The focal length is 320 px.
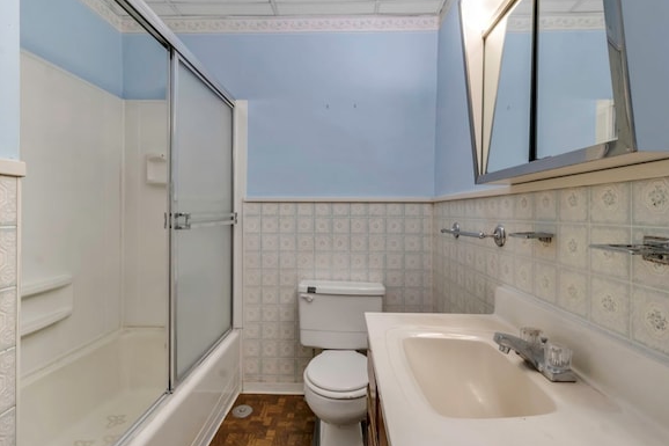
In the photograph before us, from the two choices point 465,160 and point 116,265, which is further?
point 116,265

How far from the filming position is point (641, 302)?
23.8 inches

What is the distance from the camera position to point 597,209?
2.32 ft

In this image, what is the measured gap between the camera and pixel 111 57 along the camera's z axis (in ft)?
6.20

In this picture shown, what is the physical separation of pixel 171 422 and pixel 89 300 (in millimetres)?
963

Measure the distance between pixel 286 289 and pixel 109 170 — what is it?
4.07 ft

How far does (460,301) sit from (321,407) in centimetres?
79

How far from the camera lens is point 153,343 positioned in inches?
73.9

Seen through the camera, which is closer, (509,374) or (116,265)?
(509,374)

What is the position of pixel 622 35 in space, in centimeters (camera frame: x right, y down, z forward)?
(44, -28, 49)

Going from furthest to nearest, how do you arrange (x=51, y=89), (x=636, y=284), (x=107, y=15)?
1. (x=107, y=15)
2. (x=51, y=89)
3. (x=636, y=284)

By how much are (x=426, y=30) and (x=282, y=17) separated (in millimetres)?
875

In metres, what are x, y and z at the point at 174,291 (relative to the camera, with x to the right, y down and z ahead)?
(-0.70, 0.30, 1.38)

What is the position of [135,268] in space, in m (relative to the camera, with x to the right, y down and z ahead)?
(-1.22, 0.28, 1.95)

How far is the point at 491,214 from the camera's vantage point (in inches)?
47.8

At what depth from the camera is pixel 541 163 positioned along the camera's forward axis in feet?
2.45

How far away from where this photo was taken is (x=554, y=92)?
0.83m

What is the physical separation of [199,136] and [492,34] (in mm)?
1325

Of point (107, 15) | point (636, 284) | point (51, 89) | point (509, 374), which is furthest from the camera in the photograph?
point (107, 15)

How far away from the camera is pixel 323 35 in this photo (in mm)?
1956

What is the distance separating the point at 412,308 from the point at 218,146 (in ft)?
4.87

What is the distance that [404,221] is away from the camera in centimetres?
194

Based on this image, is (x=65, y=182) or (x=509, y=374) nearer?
(x=509, y=374)
